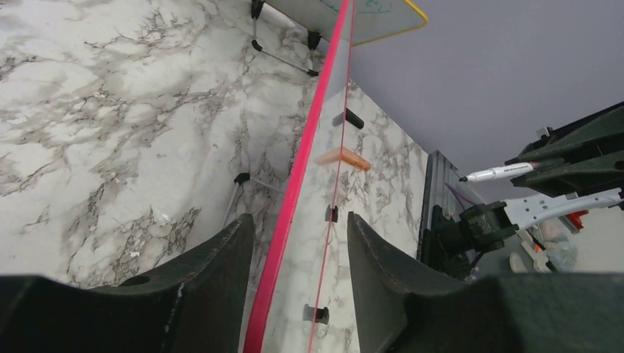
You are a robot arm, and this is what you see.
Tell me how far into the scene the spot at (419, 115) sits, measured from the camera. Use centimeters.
Approximately 84.7 centimeters
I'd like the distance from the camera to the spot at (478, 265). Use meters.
Approximately 0.738 meters
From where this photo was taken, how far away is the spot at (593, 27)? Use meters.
Approximately 0.623 meters
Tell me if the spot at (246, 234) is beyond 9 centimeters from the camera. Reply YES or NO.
YES
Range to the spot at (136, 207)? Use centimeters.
Approximately 35.0 centimeters
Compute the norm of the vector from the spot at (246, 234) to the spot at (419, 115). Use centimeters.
Approximately 80.8 centimeters
